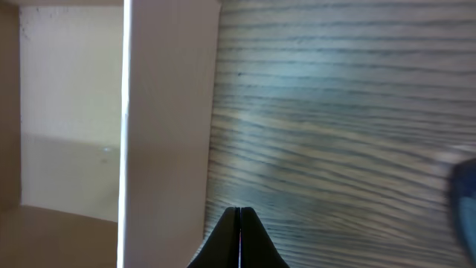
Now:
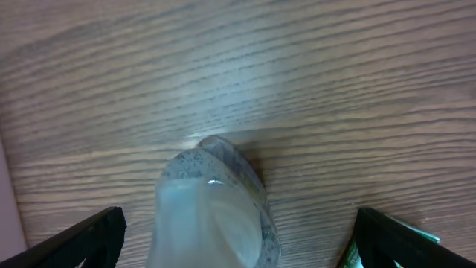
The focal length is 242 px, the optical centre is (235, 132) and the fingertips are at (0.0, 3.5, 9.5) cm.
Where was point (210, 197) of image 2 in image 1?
out of view
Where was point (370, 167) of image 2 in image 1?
out of view
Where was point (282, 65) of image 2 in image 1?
out of view
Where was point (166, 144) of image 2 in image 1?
[412, 145]
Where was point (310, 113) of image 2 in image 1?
out of view
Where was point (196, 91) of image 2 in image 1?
out of view
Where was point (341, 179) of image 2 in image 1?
out of view
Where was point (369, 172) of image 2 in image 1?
out of view
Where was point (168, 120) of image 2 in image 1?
[429, 115]
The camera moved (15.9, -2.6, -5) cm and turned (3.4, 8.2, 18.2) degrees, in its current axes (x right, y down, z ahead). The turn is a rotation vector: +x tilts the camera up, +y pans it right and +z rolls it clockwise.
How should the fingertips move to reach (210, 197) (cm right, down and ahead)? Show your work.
In image 1: out of view, so can't triangulate
Depth by eye: about 12.3 cm
Right of the camera = (x - centre x) * depth / focal length = (210 - 235) * 12.3 / 242 = -1.3 cm
Down from the camera = (y - centre y) * depth / focal length = (197 - 132) * 12.3 / 242 = 3.3 cm
Offset = (right, down, depth) - fingertips = (-1.3, 3.3, 12.3) - (0.0, 3.5, 9.5) = (-1.3, -0.2, 2.8) cm
Would the fingertips close on that exact spot? no
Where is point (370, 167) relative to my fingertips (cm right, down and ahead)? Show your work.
In image 1: out of view, so can't triangulate
Depth by eye: about 22.1 cm
Right of the camera = (x - centre x) * depth / focal length = (370 - 235) * 22.1 / 242 = 12.3 cm
Down from the camera = (y - centre y) * depth / focal length = (167 - 132) * 22.1 / 242 = 3.2 cm
Offset = (right, down, depth) - fingertips = (12.3, 3.2, 22.1) - (0.0, 3.5, 9.5) = (12.3, -0.3, 12.6) cm
Would the fingertips close on that exact spot? no
